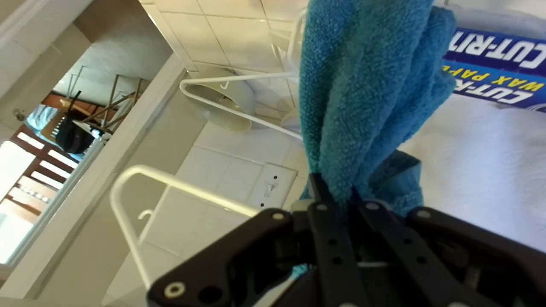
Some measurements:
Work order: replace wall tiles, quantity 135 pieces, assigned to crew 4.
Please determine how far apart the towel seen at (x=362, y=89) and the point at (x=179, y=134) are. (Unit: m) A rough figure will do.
0.65 m
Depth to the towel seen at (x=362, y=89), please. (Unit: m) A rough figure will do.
0.14 m
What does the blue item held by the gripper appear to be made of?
It appears to be made of soft, fuzzy fabric.
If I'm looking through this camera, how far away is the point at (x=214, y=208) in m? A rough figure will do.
0.61 m
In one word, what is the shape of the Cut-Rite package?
Rectangular
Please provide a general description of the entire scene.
A black gripper holds a bunched blue cloth in front of a tiled wall fitted with an electrical outlet. A blue Cut-Rite package is visible on the right, and white wire loops extend across the middle of the view. On the left, an opening reveals another area with wooden chairs and bright light.
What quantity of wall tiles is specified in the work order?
135 pieces
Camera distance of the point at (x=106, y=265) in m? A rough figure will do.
0.61 m
